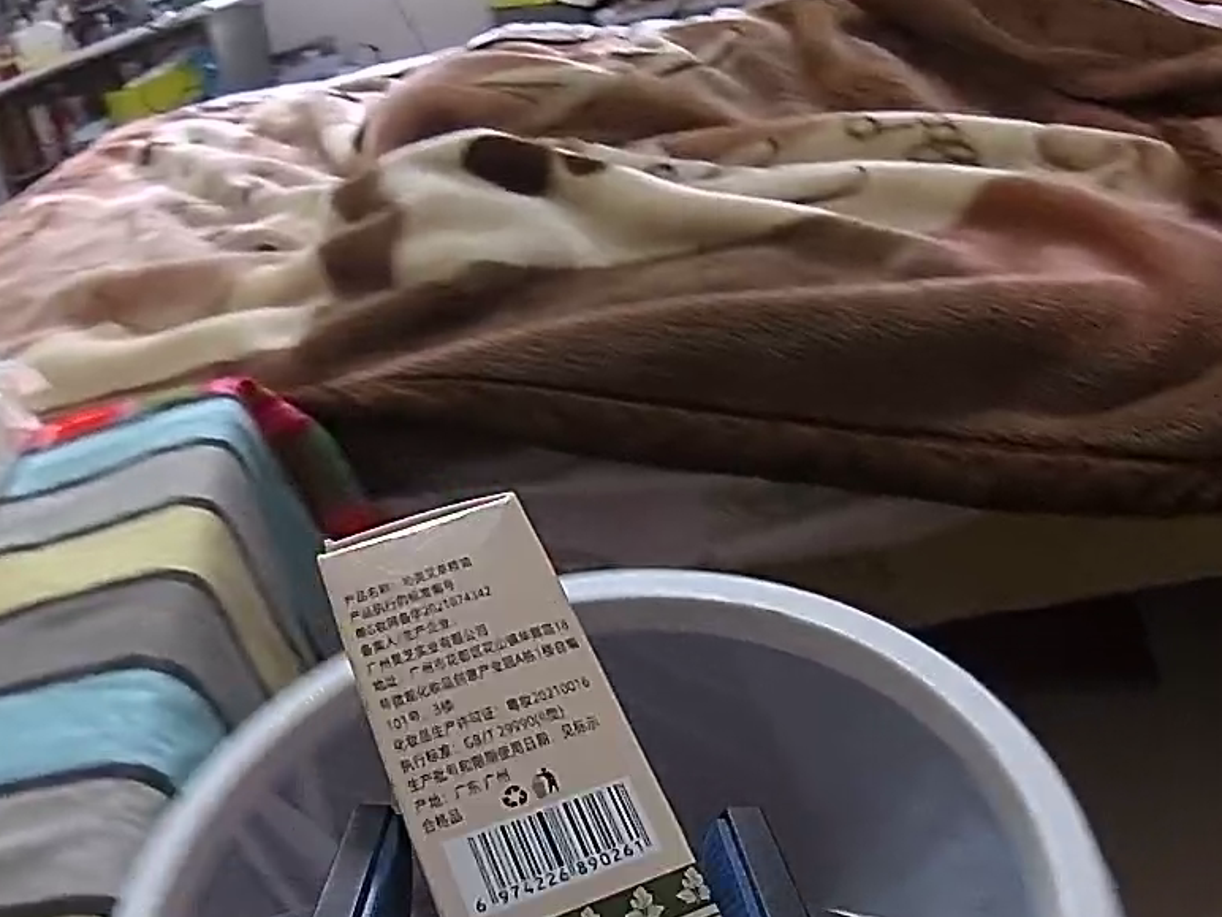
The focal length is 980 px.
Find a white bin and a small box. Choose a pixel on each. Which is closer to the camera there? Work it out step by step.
White bin: at (915, 806), depth: about 25.2 cm
Small box: at (554, 857), depth: about 11.0 cm
Depths: 11.0 < 25.2
Answer: small box
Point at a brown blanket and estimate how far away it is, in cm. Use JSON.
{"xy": [915, 228], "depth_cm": 62.3}
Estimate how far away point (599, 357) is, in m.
0.507
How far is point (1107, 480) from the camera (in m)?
0.471
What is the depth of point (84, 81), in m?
2.110
